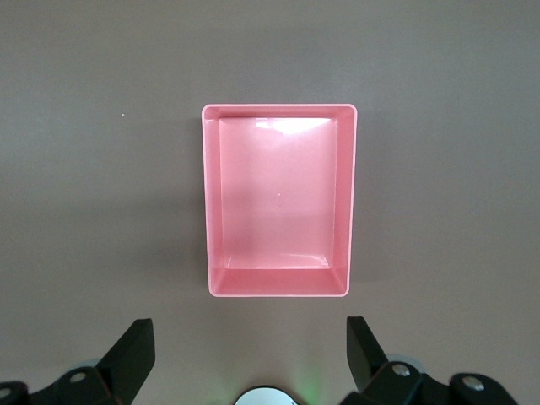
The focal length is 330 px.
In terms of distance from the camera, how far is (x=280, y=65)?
0.581m

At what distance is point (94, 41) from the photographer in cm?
57.6

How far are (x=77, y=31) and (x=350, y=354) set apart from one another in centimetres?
68.4

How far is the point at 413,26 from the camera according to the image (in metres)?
0.566

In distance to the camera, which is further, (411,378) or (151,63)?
(151,63)

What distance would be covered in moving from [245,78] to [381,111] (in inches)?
10.05

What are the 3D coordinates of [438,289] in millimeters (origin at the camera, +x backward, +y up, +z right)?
(-662, -176, 340)

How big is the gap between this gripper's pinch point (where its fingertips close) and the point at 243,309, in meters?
0.535

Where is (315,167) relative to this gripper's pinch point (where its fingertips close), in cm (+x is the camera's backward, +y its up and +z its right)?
(-45.3, 12.8, 9.4)

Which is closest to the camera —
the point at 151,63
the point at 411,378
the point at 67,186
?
the point at 411,378

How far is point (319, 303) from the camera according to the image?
26.34 inches

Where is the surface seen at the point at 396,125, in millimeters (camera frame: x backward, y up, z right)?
(-599, 145, 229)

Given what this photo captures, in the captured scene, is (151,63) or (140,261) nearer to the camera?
(151,63)

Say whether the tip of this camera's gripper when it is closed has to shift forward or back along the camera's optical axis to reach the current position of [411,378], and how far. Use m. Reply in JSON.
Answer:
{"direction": "back", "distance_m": 0.064}

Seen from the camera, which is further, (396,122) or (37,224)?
(37,224)

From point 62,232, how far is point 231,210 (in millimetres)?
343

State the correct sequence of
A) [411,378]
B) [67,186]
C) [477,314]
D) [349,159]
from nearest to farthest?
[411,378]
[349,159]
[67,186]
[477,314]

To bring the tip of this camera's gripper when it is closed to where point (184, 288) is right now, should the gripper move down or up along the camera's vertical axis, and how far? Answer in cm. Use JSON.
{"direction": "down", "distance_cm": 11.2}

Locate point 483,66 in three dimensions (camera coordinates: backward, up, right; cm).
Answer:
(-57.7, 24.6, 37.7)

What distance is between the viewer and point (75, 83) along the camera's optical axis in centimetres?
59.0

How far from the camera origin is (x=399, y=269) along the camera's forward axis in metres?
0.654

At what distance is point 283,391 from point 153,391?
0.940ft

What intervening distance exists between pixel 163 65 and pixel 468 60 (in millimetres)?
545

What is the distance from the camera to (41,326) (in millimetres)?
686

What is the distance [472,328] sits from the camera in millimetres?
678

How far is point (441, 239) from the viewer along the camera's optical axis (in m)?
0.640

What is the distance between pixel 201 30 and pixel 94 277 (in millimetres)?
522
